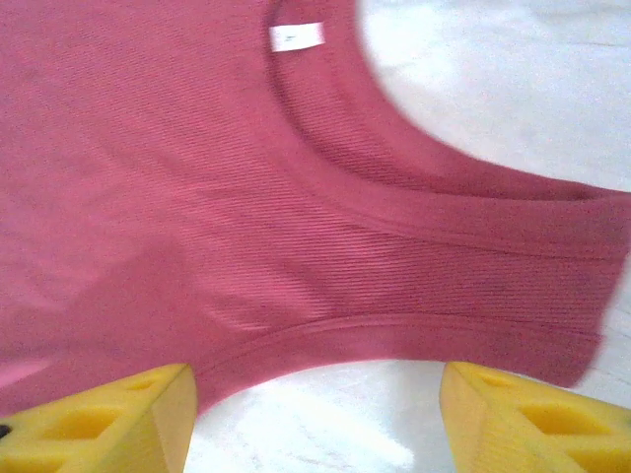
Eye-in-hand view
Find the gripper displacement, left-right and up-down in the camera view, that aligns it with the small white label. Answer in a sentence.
To aim the arm at the small white label, jog it 0.008 metres to the left and 0.077 metres up.
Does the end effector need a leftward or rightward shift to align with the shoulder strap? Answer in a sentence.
From the hand's current position, the shoulder strap is to the right.
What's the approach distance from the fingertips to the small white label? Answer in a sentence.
Counting only the direction the gripper points, the small white label is ahead of the jaw tips by 0.131 metres.
